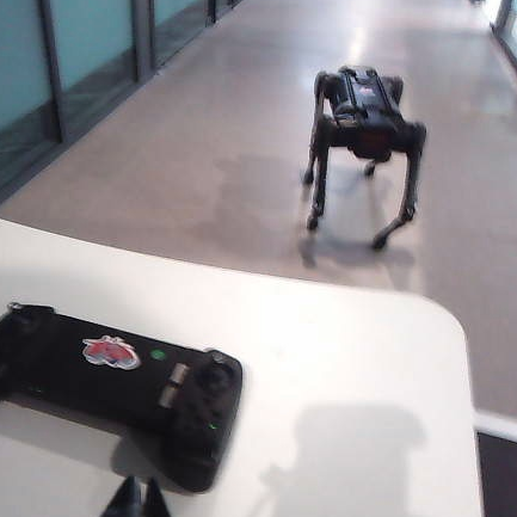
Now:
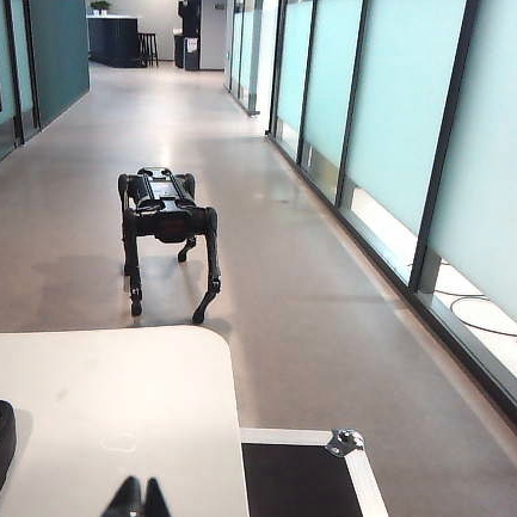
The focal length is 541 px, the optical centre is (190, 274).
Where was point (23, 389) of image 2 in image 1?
[240, 338]
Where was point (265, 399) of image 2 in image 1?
hidden
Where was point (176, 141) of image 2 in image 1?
[378, 29]
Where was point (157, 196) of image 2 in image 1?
[359, 102]
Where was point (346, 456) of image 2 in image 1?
out of view
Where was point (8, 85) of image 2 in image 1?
out of view
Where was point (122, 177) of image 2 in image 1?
[321, 75]
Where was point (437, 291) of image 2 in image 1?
out of view
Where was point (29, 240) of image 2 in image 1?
[212, 132]
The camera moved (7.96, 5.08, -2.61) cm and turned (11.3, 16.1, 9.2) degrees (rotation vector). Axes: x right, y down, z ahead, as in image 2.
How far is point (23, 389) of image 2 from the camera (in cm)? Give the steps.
Match in image 1: (240, 338)
Lens distortion: small
Without the rotation = (240, 338) rotated by (-11.3, -16.1, -9.2) degrees = (105, 455)
Shift in x = 105 - 23 = 82 px
Pixels from centre = 105 - 190 = -85 px
Depth = (focal length * move right - pixels from centre * move ahead) / shift = (541 * 7.96 - (-85) * (-2.61)) / 82 = (4306.36 - 221.85) / 82 = 4084.51 / 82 = 49.8 cm
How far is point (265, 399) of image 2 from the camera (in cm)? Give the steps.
Match in image 1: hidden, so can't triangulate
Depth by eye: about 158.0 cm
